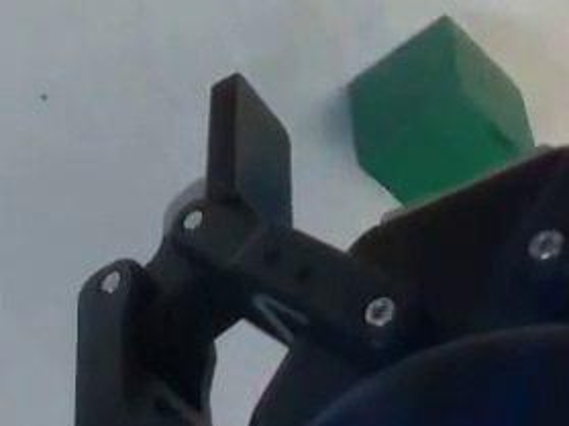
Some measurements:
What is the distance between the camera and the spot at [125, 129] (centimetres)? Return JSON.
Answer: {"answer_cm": 50.2}
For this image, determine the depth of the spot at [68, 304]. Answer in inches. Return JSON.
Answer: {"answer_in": 22.6}
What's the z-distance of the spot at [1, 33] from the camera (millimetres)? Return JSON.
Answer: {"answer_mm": 468}
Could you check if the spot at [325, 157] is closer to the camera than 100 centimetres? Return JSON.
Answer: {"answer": true}
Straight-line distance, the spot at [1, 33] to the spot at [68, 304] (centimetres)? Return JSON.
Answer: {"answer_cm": 15.3}
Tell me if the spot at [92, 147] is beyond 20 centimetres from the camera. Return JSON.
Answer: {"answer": true}
